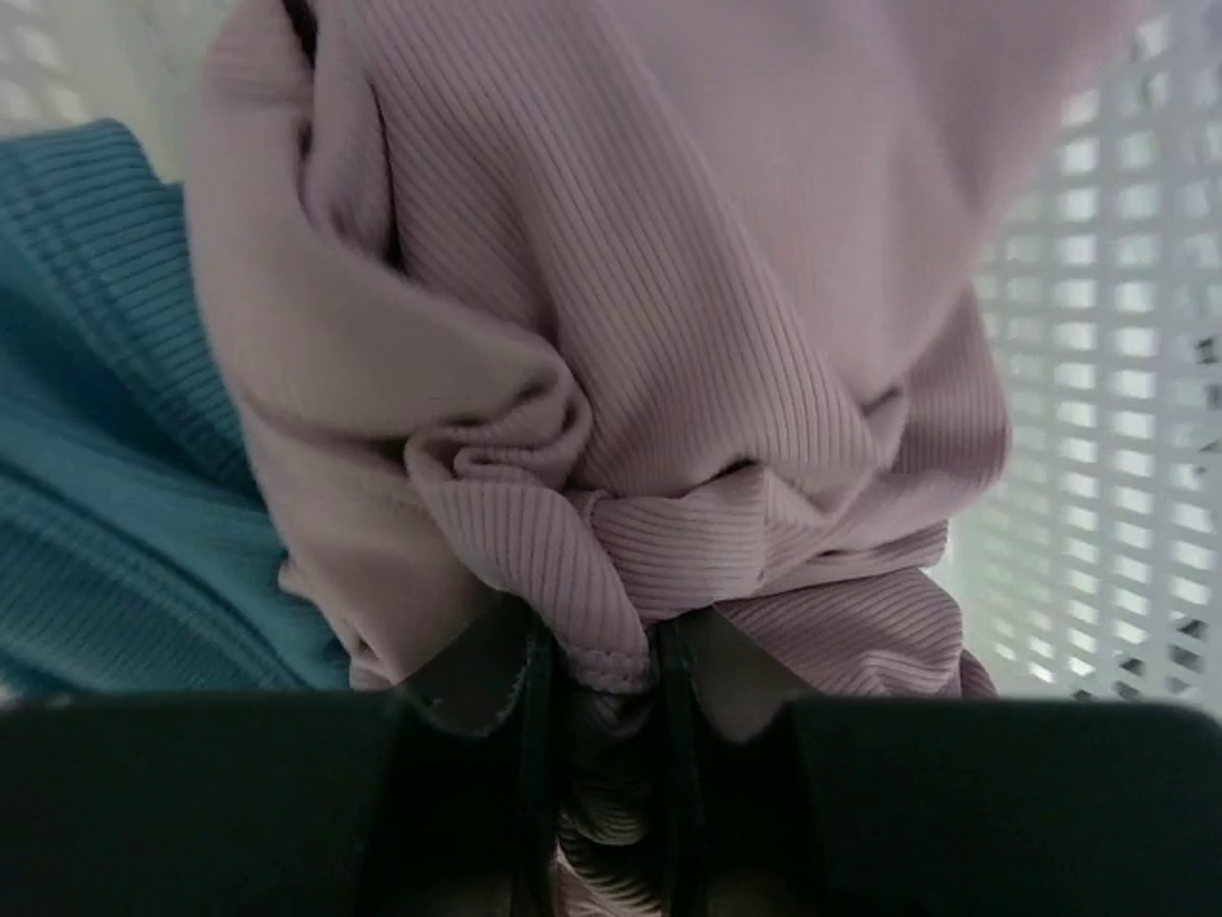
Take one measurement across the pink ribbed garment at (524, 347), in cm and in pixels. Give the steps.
Real size ~ 19.6 cm
Endpoints: (214, 347), (986, 347)
Apparent size = 986 - 214 = 772 px
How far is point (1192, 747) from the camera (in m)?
0.03
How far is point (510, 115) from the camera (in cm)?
14.9
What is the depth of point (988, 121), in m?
0.19
